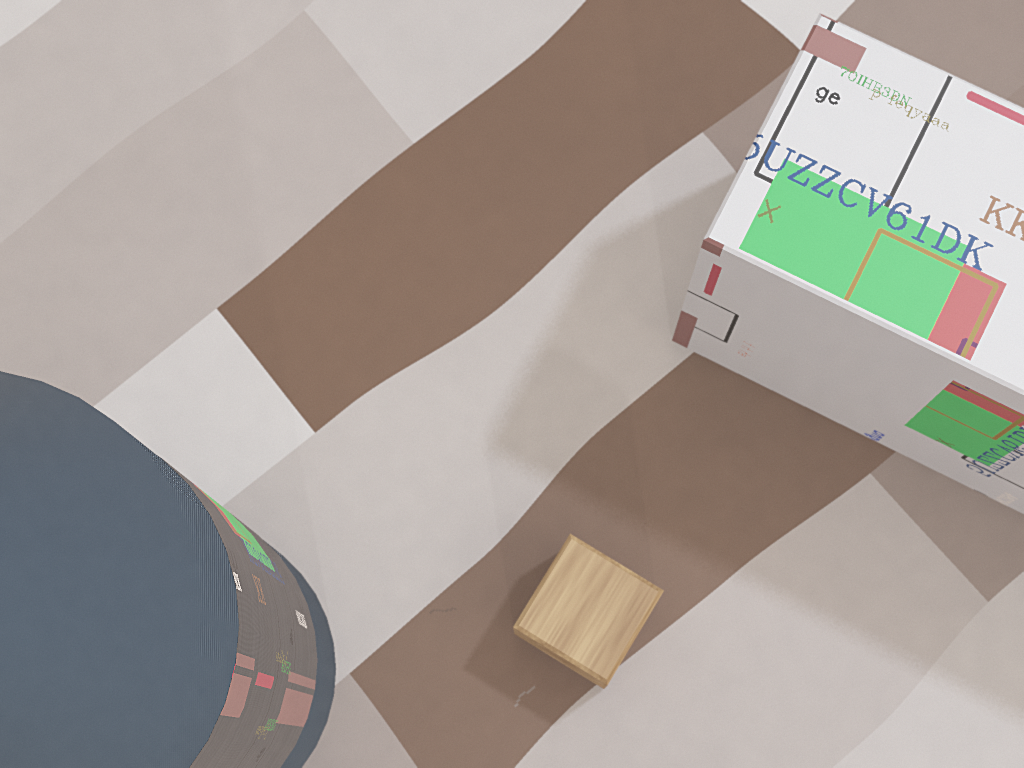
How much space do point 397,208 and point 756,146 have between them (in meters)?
0.127

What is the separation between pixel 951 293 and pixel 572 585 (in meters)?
0.117

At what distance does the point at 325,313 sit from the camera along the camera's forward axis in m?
0.473

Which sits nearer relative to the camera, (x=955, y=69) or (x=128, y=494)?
(x=128, y=494)

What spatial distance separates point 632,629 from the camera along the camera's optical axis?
429 mm

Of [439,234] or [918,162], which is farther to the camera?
[439,234]

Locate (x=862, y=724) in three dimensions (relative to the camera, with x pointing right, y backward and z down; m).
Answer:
(0.087, -0.449, 0.085)

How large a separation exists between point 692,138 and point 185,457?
0.158 meters

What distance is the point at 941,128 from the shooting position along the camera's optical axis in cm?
38.2

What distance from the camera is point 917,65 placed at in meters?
0.385

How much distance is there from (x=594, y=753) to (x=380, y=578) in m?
0.069

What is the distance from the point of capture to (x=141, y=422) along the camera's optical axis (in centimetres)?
46.8

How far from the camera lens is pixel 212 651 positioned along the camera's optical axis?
284 mm

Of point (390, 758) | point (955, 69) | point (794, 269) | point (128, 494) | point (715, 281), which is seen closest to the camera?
point (128, 494)

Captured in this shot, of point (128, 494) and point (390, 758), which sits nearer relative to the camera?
point (128, 494)

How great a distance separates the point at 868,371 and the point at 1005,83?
119 millimetres

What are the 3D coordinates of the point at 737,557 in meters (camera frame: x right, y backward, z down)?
(0.057, -0.458, 0.044)

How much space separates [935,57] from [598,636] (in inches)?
7.23

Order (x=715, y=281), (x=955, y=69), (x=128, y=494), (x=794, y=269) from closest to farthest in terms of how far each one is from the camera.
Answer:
(x=128, y=494), (x=794, y=269), (x=715, y=281), (x=955, y=69)

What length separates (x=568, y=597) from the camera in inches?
16.96

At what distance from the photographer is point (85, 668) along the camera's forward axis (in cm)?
24.8

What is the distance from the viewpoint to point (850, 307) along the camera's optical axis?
0.374 m

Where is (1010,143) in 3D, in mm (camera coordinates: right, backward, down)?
(105, -381, -51)
